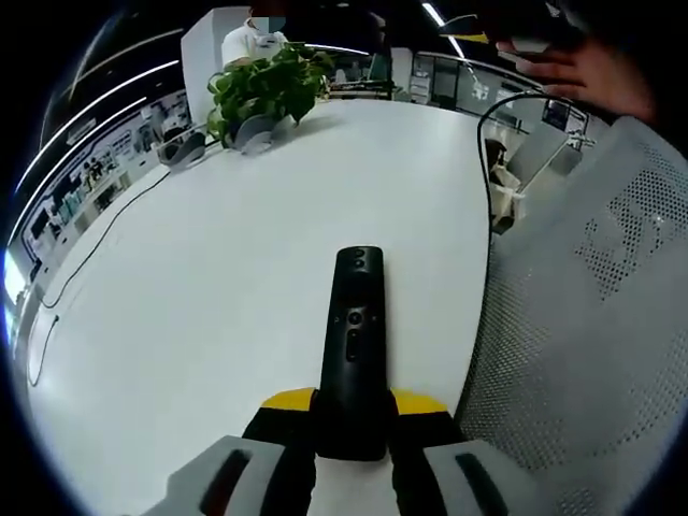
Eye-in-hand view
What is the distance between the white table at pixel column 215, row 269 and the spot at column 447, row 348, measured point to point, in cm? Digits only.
21.4
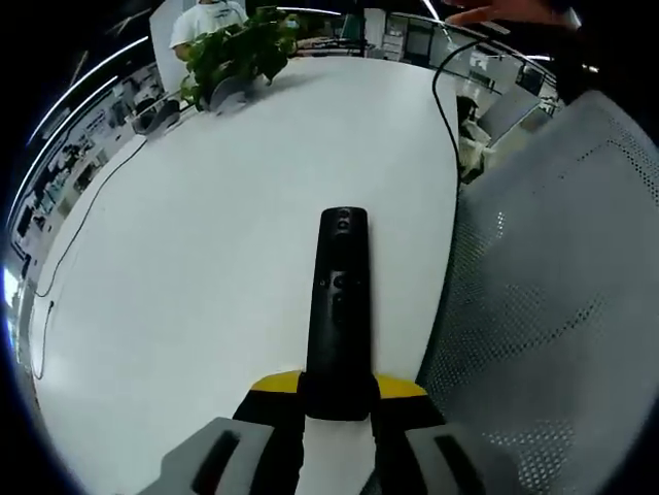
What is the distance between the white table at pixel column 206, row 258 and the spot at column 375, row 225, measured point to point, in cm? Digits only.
15.1
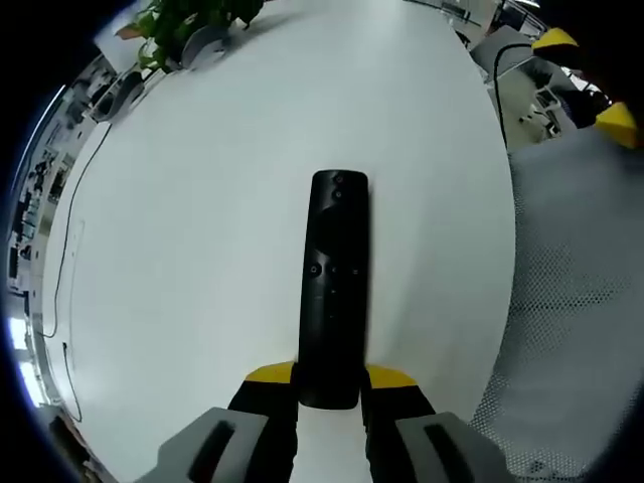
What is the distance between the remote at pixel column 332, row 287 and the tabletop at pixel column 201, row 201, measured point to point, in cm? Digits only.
12.9
